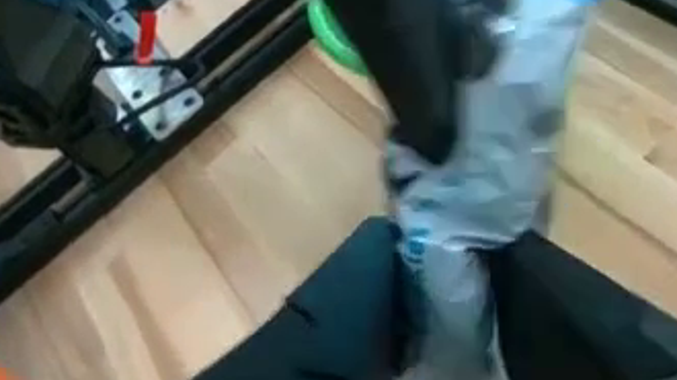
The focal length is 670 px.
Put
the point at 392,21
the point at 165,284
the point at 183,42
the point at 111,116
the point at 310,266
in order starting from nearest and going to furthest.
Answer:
the point at 392,21, the point at 310,266, the point at 165,284, the point at 111,116, the point at 183,42

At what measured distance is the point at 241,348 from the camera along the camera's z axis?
67 mm

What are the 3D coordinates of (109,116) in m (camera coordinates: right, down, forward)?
(-0.181, -0.060, 0.545)

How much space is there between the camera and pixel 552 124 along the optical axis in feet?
0.294

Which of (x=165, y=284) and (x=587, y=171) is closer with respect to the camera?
(x=587, y=171)

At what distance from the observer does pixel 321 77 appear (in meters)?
0.554

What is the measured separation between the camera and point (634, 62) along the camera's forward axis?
44.0cm

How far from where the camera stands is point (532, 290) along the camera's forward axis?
0.268ft

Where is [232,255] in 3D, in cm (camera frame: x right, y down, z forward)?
(-7.5, 4.7, 49.8)

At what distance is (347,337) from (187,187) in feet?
1.638

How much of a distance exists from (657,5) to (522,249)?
0.429 metres

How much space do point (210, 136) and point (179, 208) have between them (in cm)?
6.8

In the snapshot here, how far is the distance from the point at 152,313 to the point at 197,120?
0.534ft

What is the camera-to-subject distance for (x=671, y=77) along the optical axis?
0.423 m

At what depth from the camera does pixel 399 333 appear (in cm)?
9.7

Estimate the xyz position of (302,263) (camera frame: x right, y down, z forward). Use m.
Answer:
(-0.024, 0.050, 0.470)

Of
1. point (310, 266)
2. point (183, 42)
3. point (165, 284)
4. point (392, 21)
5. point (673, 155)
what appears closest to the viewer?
point (392, 21)

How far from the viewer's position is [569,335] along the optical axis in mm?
70

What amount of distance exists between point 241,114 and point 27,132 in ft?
0.526

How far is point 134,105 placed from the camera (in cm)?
57.4

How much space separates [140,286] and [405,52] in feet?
1.536

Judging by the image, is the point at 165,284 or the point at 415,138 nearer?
the point at 415,138

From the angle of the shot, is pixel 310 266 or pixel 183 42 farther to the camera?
pixel 183 42
